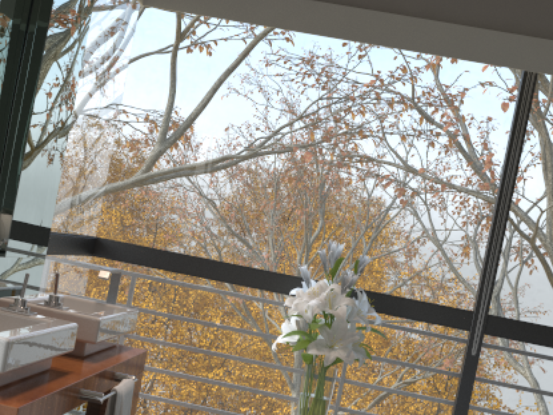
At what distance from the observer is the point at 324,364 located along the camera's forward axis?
481cm

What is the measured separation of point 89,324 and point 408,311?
6.75 ft

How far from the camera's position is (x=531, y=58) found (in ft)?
17.8

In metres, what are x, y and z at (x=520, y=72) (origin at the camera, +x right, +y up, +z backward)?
(3.94, 2.17, -19.84)

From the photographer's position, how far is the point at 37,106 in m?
4.01

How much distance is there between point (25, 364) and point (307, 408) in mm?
2210

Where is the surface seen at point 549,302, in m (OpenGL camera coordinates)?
(1.58, -0.56, -7.01)

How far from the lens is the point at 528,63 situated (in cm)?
543

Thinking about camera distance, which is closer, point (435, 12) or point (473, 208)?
point (435, 12)

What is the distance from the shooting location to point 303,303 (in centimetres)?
488

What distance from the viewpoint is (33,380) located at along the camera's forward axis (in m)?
3.14

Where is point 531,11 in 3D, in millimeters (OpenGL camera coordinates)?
(1127, 867, -5455)

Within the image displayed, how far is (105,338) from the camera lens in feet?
12.9

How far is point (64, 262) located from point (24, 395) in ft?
17.2

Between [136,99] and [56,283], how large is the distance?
4.26 m

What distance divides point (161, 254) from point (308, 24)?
1250 mm

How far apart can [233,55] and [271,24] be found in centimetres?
233

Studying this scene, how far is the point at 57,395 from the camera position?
308 centimetres

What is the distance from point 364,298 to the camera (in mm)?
5015
